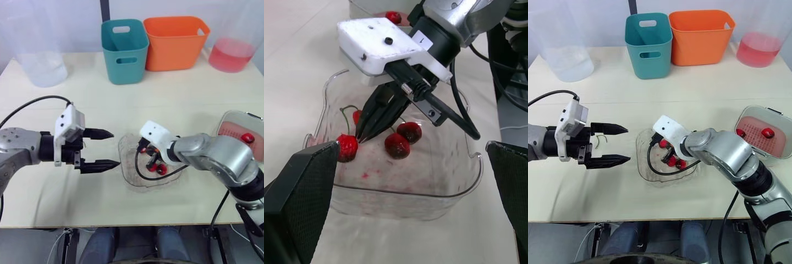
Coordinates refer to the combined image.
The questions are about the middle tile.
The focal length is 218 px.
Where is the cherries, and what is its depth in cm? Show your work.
Pixel: (398, 144)
Edges: (387, 137), (406, 156)
Apparent size = √((406 − 387)² + (156 − 137)²) = 27 px
True size ≈ 3.2 cm
Distance = focal length × true size ÷ apparent size = 218 × 3.2 ÷ 27 = 25.8 cm
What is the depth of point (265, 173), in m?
0.227
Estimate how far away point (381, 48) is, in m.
0.137
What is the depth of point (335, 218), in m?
0.209
